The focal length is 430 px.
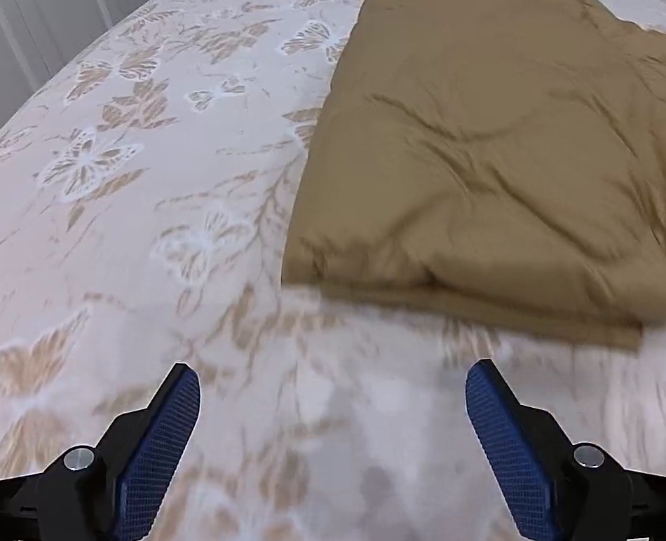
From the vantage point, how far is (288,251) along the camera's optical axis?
221mm

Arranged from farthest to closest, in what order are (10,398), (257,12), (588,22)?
(257,12), (588,22), (10,398)

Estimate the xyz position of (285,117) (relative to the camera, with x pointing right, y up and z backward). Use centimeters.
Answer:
(-4.2, 13.7, -37.1)

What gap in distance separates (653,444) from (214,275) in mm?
283

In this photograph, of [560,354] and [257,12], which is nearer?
[560,354]

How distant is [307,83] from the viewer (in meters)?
0.40

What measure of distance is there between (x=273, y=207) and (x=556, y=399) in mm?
221

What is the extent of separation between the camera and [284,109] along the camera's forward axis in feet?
1.24

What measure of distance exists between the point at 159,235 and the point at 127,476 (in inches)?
9.89

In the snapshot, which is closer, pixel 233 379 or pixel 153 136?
pixel 233 379

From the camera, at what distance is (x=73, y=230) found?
0.31 meters

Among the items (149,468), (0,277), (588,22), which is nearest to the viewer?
(149,468)

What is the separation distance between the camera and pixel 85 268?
28.2 centimetres

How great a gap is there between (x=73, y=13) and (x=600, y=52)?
4.846 feet

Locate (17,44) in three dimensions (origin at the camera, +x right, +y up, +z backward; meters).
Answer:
(-0.908, 0.642, -0.874)

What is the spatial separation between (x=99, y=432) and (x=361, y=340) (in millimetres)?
159

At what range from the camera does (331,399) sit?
8.51 inches

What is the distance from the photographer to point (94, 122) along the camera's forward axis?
406mm

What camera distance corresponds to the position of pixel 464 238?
0.18 metres

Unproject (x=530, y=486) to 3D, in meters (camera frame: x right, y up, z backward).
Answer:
(0.038, -0.042, -0.071)

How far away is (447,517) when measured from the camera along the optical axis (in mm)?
173

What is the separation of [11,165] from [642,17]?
961 millimetres

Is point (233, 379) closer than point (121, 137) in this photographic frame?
Yes
